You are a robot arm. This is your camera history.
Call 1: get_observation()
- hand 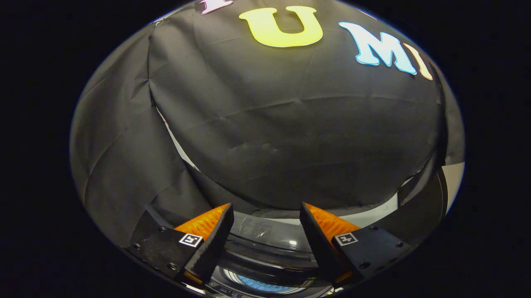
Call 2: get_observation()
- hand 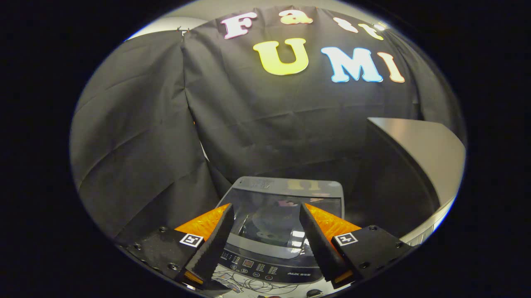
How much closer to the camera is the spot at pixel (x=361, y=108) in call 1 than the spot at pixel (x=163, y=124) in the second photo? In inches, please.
4.1in
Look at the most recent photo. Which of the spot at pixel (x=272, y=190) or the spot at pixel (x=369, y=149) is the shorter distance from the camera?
the spot at pixel (x=369, y=149)
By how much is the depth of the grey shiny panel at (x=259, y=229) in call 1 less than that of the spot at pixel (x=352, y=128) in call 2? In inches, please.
17.5in
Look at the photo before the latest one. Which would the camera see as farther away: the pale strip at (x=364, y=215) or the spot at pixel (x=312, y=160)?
the pale strip at (x=364, y=215)
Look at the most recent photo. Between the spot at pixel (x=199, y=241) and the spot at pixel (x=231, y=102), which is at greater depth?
the spot at pixel (x=231, y=102)
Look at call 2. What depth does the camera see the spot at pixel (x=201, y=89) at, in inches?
26.1in
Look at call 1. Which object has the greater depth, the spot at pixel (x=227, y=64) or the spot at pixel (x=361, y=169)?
the spot at pixel (x=361, y=169)
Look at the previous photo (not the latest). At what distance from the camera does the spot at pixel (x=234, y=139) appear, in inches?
24.1in
